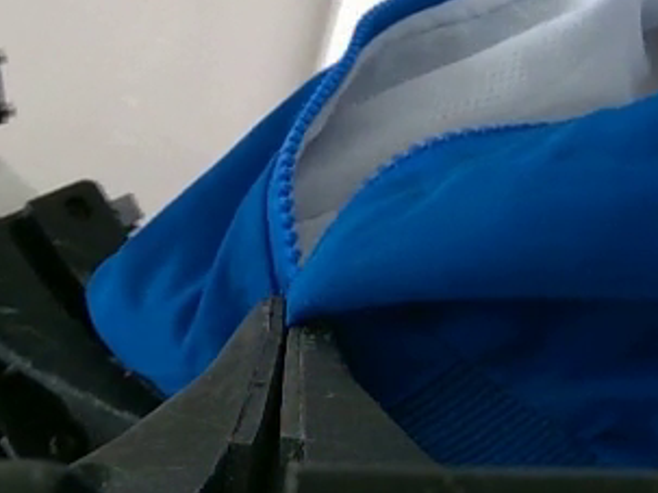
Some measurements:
Give me the range from the camera to the surface at (x=190, y=231).
[a] 14 inches [b] 8 inches
Answer: b
In this picture, how far from the camera is the surface at (x=628, y=224)?
[a] 6 inches [b] 1 inch [c] 3 inches [d] 2 inches
Answer: a
i need the depth for the surface at (x=96, y=96)
[a] 7 inches [b] 29 inches [c] 14 inches
Answer: b
What's the z-distance of the surface at (x=637, y=285) from the camera?
[a] 6 inches [b] 4 inches
Answer: a
So how far away from us is the surface at (x=96, y=437) in this picture?
[a] 1 inch [b] 4 inches [c] 2 inches [d] 8 inches
Answer: d
Say the depth of the surface at (x=22, y=420).
[a] 9 inches [b] 14 inches
Answer: a
How far is the surface at (x=628, y=224) from the surface at (x=16, y=257)?
[a] 3 inches [b] 6 inches [c] 2 inches
Answer: b
How far does the surface at (x=96, y=437) sit from the surface at (x=96, y=96)?
[a] 14 inches [b] 22 inches [c] 35 inches
Answer: b
